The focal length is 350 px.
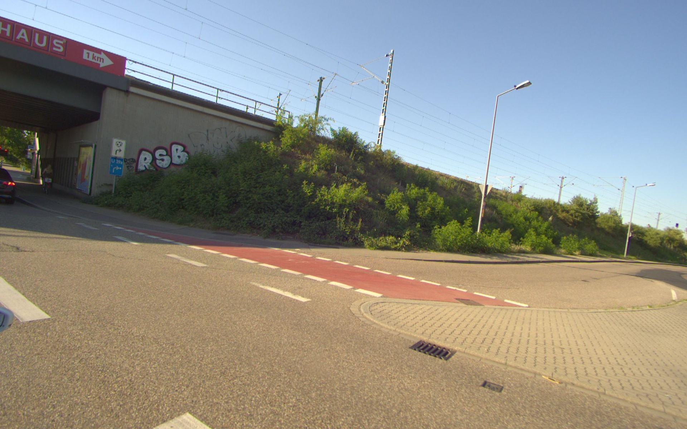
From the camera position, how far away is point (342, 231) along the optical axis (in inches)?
619

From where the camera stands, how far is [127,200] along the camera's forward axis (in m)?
17.3

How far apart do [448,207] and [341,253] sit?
1209 centimetres

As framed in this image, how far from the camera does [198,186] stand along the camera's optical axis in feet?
60.5

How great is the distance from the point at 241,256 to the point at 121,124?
14854 millimetres

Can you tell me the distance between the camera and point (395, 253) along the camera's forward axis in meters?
14.7

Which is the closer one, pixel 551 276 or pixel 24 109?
pixel 551 276

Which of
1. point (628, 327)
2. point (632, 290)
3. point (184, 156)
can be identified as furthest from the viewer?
point (184, 156)

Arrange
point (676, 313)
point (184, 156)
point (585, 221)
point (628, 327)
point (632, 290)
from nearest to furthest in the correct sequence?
point (628, 327)
point (676, 313)
point (632, 290)
point (184, 156)
point (585, 221)

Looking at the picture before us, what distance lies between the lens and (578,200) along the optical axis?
5209cm

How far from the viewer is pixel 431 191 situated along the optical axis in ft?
91.7

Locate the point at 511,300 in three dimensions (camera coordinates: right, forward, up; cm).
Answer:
(409, 868, -180)

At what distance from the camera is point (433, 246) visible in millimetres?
17481

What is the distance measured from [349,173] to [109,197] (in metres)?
12.9

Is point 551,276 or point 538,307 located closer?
point 538,307

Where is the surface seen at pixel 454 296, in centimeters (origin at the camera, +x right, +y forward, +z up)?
(256, 825, -163)

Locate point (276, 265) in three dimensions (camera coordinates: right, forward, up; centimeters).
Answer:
(-174, 897, -102)

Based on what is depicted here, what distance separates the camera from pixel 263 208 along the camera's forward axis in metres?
16.4

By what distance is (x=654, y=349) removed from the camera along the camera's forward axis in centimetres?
590

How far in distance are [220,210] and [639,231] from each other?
74.2 metres

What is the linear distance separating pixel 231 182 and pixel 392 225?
8.38 meters

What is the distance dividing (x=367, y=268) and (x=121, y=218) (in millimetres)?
10933

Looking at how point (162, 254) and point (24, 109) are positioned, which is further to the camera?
point (24, 109)
